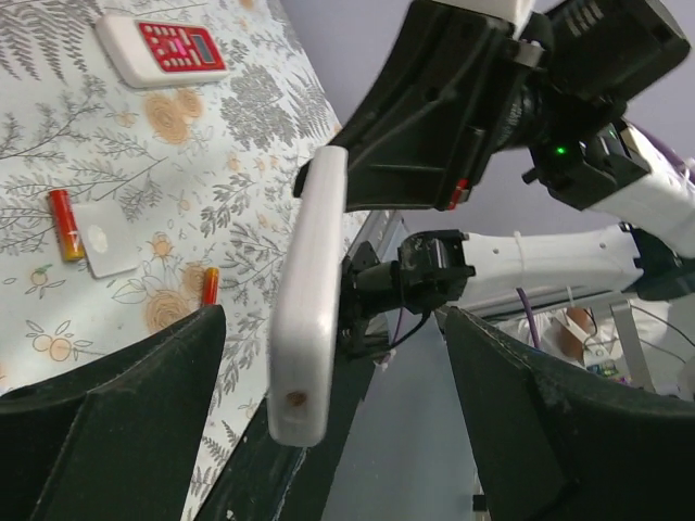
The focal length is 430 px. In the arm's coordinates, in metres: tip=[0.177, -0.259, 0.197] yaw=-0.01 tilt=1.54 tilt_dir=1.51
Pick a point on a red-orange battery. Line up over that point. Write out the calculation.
Red-orange battery: at (59, 198)
Where the gripper would land: (54, 402)
Gap right in the image ~ -0.048 m
Gap up in the image ~ 0.107 m
Image right, in the arm's axes = (cos(yaw), sin(yaw)) = (cos(-0.01), sin(-0.01)) = (1.000, -0.010)
Image up, in the arm's axes = (-sin(yaw), cos(yaw)) = (0.010, 1.000)
Move = gap right * image right + gap up * image up = -0.048 * (1.000, -0.010) + 0.107 * (0.010, 1.000) = (-0.047, 0.107) m
Target = tip + move = (0.177, -0.259) + (-0.047, 0.107) = (0.130, -0.152) m
Distance to move = sqrt((-0.047)**2 + 0.107**2) = 0.117 m
Already lined up (within 0.02 m)? 0.117 >= 0.02, so no
